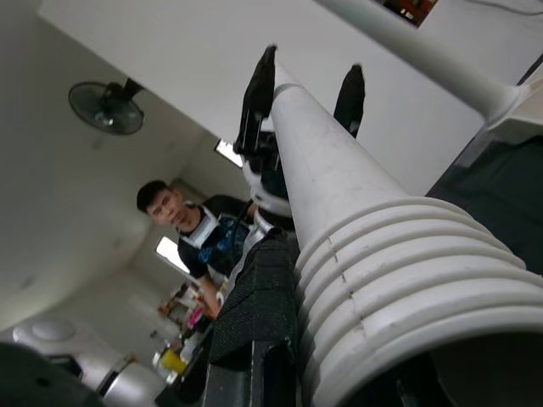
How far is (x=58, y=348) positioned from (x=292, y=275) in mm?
389

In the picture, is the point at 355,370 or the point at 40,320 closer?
the point at 355,370

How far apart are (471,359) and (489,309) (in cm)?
3.3

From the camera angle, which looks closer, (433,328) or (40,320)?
(433,328)

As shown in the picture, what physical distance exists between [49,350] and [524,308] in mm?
420

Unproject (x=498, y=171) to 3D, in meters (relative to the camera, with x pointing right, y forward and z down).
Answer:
(0.266, 0.395, -0.033)

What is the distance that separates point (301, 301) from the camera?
0.233 ft

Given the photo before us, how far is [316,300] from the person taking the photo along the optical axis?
70 millimetres

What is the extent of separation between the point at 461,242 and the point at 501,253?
10 millimetres

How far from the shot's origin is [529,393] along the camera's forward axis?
78mm

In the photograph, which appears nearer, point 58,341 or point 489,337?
point 489,337

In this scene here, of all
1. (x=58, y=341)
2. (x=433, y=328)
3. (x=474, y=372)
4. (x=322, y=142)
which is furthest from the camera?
(x=58, y=341)

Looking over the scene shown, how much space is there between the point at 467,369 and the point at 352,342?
0.04 meters

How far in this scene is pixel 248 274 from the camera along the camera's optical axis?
0.239 feet

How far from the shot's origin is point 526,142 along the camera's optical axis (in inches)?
15.11

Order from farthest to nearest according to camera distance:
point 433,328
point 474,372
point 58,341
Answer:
point 58,341 → point 474,372 → point 433,328

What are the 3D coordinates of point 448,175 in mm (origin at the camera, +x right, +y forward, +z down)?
(270, 514, -38)

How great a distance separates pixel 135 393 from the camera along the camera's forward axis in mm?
359

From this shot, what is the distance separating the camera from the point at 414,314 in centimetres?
6.3

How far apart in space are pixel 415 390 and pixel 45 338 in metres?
0.41

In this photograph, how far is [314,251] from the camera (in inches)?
2.92

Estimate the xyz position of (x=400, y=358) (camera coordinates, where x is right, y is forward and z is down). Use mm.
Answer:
(23, 61, 28)

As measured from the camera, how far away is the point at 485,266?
0.07 meters
